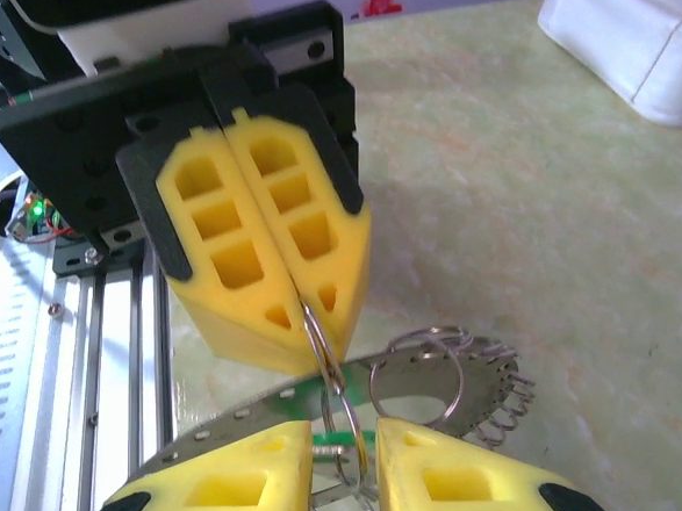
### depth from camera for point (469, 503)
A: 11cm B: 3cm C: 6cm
C

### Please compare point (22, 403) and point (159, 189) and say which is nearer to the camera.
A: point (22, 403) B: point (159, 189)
B

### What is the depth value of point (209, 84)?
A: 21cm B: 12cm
B

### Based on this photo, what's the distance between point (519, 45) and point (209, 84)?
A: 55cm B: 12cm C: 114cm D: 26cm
A

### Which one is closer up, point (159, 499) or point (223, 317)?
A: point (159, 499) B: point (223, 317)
A

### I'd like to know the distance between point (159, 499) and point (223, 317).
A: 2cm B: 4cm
B

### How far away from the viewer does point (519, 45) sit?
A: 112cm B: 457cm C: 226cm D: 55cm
D

